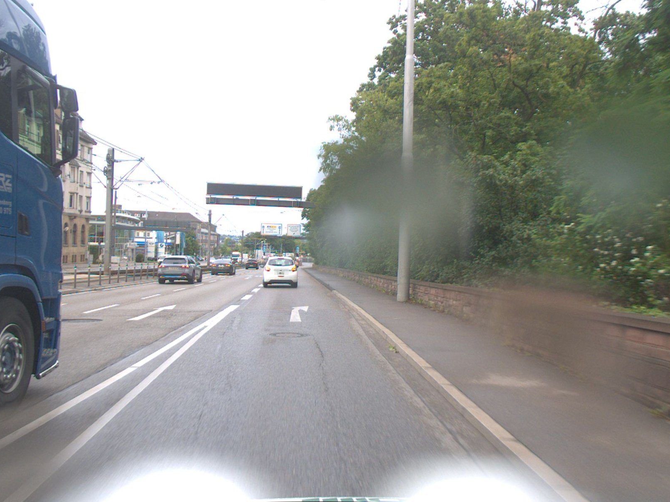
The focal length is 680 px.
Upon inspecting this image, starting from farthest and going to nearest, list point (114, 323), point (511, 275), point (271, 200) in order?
point (271, 200), point (511, 275), point (114, 323)

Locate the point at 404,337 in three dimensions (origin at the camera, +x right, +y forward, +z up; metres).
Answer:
(1.17, 11.43, -1.39)

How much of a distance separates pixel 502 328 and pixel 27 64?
30.0 ft

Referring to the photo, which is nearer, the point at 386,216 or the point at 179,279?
the point at 386,216

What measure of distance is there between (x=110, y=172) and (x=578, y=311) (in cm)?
3958

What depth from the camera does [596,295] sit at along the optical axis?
34.7 ft

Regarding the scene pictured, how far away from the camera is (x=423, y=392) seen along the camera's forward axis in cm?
740

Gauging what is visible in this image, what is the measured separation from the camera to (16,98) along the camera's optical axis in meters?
6.10

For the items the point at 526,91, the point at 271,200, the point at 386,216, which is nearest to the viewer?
the point at 526,91

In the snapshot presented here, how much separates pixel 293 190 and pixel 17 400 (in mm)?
47515

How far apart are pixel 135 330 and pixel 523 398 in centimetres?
771

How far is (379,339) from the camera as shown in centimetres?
1173

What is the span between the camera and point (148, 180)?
44.3m

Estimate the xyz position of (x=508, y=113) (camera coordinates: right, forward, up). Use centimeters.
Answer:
(612, 2388, 461)

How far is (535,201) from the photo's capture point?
67.6ft

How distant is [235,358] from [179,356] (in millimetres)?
831

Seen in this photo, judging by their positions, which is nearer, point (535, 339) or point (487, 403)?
point (487, 403)

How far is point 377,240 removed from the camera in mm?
36299

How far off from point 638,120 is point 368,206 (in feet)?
76.8

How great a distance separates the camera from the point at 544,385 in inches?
294

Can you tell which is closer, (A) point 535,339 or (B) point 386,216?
(A) point 535,339

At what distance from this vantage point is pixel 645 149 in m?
9.84

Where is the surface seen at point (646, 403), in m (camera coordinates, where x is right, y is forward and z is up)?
(3.02, 6.64, -1.41)
